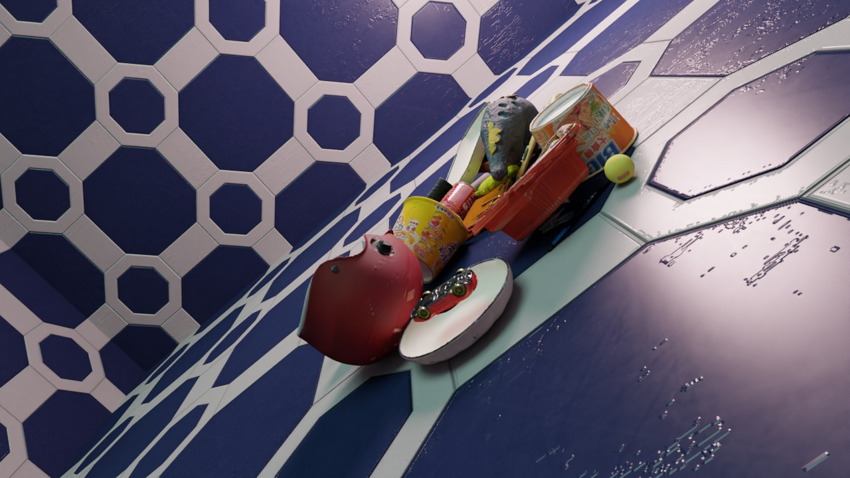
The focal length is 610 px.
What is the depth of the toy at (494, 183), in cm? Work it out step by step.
Edges: (475, 193), (519, 166)
Real size: about 10.7 cm
Size in pixels = sqrt((519 - 475)^2 + (193 - 166)^2) = 52 px
Distance = focal length * real size / size in pixels = 610 * 10.7 / 52 = 125.5 cm
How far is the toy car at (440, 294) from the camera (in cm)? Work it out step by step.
Edges: (411, 318), (476, 275)
Real size: about 10.4 cm
Size in pixels = sqrt((476 - 411)^2 + (318 - 275)^2) = 78 px
Distance = focal length * real size / size in pixels = 610 * 10.4 / 78 = 81.3 cm
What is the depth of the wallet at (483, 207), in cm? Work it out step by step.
Edges: (506, 179), (469, 237)
Real size: about 13.1 cm
Size in pixels = sqrt((506 - 469)^2 + (237 - 179)^2) = 69 px
Distance = focal length * real size / size in pixels = 610 * 13.1 / 69 = 115.8 cm
